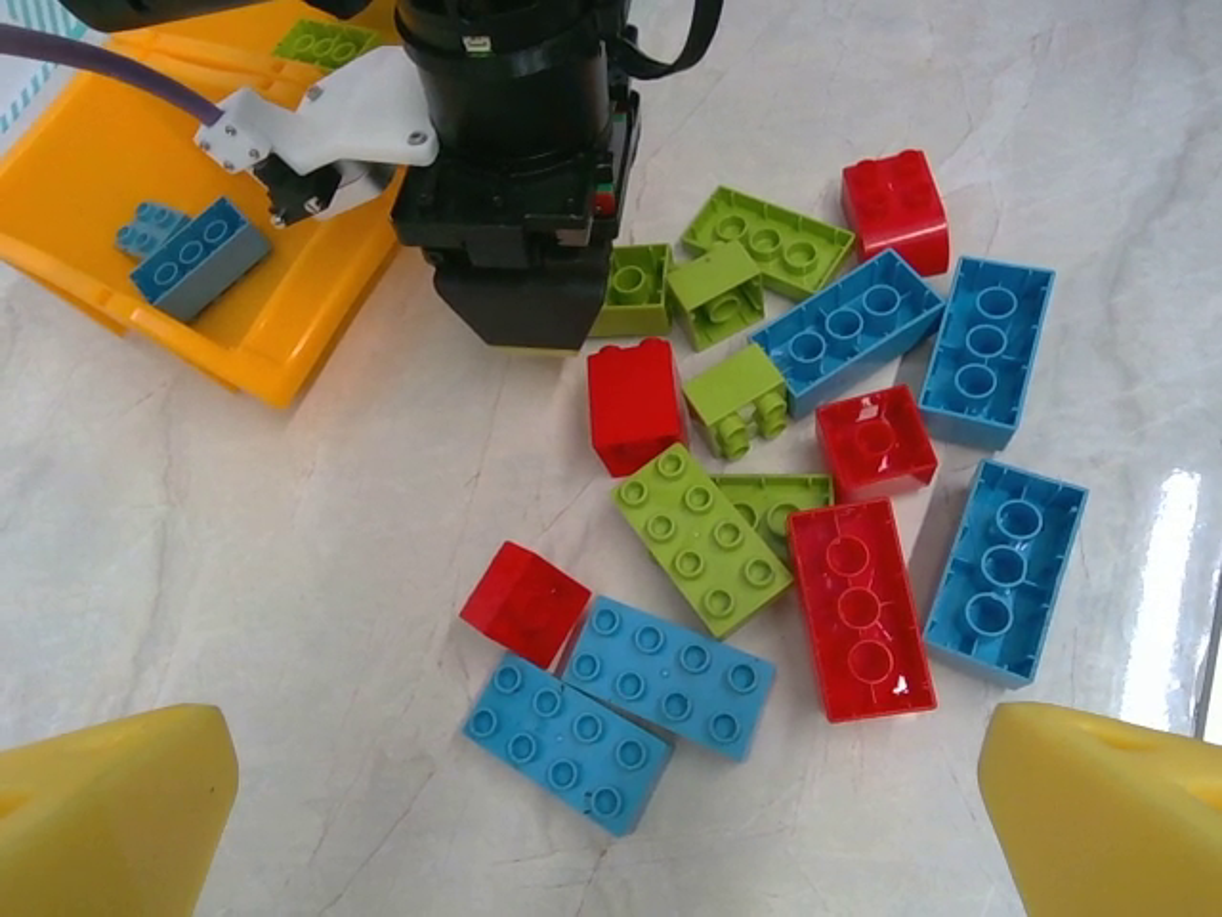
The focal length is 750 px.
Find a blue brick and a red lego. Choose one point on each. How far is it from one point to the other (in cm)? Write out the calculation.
Blue brick: pixel (990, 616), depth ≈ 22.8 cm
Red lego: pixel (867, 648), depth ≈ 22.5 cm
Difference in the image plane ≈ 4.0 cm
Depth difference = 22.8 - 22.5 = 0.3 cm
Total distance = sqrt(difference in the image plane^2 + depth difference^2) = sqrt(4.0^2 + 0.3^2) = 4.0 cm
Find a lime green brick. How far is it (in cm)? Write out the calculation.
Location: (722, 568)
Edge pixels: (644, 466), (757, 611)
Size in pixels = sqrt((757 - 644)^2 + (611 - 466)^2) = 184 px
Actual size ≈ 6.3 cm
Distance = focal length * actual size / size in pixels = 750 * 6.3 / 184 = 25.7 cm
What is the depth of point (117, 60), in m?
0.214
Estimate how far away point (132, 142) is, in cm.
38.2
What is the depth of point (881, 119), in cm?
33.0
